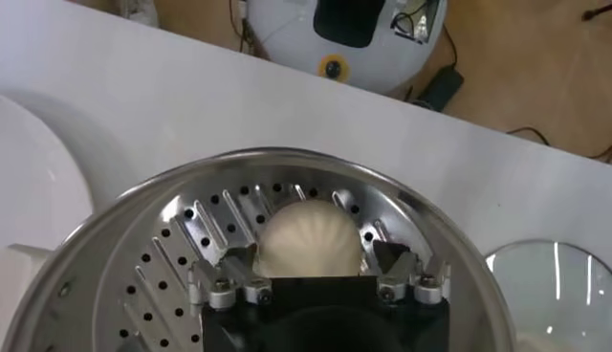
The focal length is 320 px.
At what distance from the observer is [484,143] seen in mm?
399

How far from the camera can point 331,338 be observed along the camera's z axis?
122 mm

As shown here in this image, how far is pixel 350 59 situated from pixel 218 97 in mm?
569

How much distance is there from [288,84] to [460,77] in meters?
0.86

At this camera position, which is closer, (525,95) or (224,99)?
(224,99)

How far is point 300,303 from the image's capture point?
14.6 centimetres

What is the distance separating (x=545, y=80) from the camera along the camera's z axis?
1.14m

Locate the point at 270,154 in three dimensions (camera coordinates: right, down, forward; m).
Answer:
(-0.021, -0.015, 0.173)

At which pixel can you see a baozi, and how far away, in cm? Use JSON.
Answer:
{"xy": [308, 234], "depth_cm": 23.9}

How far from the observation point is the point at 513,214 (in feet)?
1.35

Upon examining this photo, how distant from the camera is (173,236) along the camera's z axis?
0.24 metres

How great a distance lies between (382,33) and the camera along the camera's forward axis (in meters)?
0.85

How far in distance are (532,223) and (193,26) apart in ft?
3.67

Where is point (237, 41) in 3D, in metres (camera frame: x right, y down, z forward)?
(-0.243, -0.482, 1.082)

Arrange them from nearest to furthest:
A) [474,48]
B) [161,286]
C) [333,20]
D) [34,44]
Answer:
[161,286], [34,44], [333,20], [474,48]

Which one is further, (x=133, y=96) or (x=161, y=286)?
(x=133, y=96)

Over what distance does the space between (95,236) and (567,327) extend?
0.56m

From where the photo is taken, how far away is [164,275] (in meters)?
0.24
